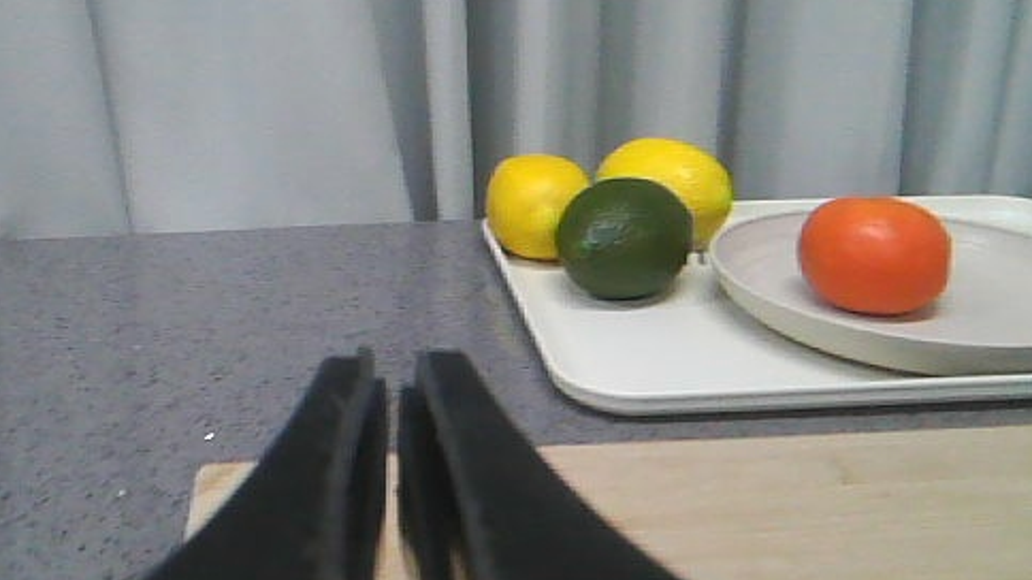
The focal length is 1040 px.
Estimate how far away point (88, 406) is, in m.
0.472
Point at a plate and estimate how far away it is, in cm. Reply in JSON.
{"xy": [1001, 318], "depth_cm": 53.3}
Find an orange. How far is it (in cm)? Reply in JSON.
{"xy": [873, 250], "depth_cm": 51.2}
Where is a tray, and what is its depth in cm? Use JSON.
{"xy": [683, 352], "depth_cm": 50.5}
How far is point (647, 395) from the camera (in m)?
0.441
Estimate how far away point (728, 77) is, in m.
0.752
